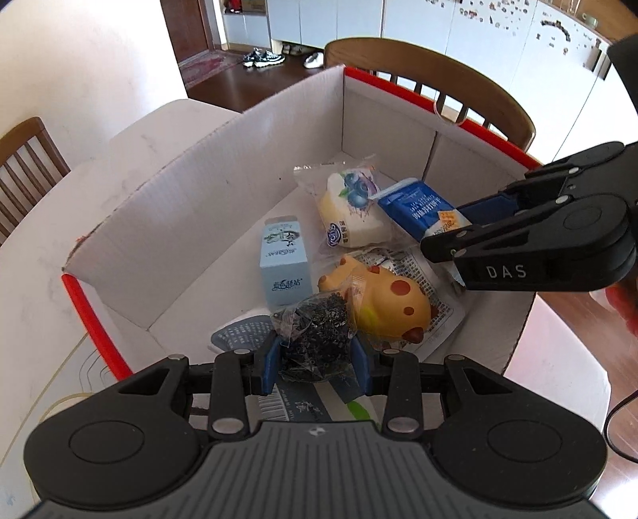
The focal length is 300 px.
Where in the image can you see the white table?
[48, 280]

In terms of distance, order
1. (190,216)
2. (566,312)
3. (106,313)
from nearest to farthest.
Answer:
(106,313) < (190,216) < (566,312)

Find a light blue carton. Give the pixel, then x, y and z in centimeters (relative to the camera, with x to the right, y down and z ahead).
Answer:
[283, 260], at (-2.0, -0.4, 18.4)

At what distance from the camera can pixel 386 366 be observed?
98 millimetres

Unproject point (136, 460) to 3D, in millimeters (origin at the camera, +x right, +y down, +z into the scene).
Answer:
(-36, 39, 42)

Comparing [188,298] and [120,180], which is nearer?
[188,298]

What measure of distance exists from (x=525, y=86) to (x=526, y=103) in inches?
4.22

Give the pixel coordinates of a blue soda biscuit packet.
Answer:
(419, 208)

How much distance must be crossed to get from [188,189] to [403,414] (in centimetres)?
18.2

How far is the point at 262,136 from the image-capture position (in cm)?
20.9

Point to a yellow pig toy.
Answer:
[379,304]

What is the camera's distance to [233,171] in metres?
0.206

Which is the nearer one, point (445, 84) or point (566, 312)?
point (445, 84)

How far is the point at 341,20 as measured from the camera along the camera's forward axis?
1.448 metres

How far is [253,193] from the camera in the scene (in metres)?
0.235

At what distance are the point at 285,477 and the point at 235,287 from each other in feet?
0.683

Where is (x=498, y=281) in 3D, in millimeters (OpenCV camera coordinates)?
(78, 6, 111)

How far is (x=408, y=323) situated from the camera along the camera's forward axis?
0.164 metres

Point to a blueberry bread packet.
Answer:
(351, 208)

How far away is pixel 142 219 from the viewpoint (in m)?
0.163

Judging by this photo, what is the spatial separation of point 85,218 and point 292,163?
281 millimetres

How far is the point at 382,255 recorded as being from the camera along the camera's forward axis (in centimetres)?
21.9
